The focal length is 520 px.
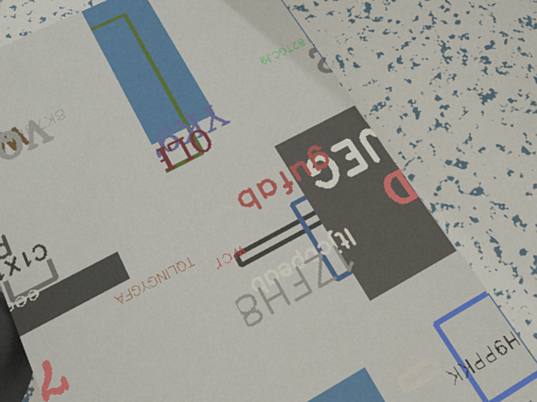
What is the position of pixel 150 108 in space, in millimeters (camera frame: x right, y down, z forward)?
(-47, -37, 208)

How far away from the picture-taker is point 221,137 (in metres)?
0.202

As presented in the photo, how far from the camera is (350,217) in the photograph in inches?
7.48

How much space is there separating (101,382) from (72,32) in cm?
14.4

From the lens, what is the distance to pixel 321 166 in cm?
19.7

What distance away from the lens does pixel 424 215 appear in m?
0.190

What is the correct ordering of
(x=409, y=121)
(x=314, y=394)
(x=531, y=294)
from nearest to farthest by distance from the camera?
(x=314, y=394), (x=531, y=294), (x=409, y=121)

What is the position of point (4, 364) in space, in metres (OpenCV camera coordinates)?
(-0.086, 0.053, 0.169)

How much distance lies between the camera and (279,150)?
20.0 centimetres

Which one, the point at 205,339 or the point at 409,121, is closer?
the point at 205,339

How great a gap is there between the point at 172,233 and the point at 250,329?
45 millimetres

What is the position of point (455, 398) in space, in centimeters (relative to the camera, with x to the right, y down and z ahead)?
(6.0, 6.4, 16.8)

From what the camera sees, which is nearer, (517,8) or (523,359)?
(523,359)

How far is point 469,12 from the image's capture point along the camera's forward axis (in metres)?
0.238

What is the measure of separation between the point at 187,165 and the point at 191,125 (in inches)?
0.68

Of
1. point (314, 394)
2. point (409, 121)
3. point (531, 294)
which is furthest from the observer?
point (409, 121)

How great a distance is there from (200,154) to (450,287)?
0.104 metres

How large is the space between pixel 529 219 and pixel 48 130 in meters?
0.192

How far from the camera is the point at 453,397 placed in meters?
0.168

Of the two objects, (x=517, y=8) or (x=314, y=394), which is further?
(x=517, y=8)

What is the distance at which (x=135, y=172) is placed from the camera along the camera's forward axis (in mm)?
198

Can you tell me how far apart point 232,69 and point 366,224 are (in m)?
0.084

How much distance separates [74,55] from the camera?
0.712ft
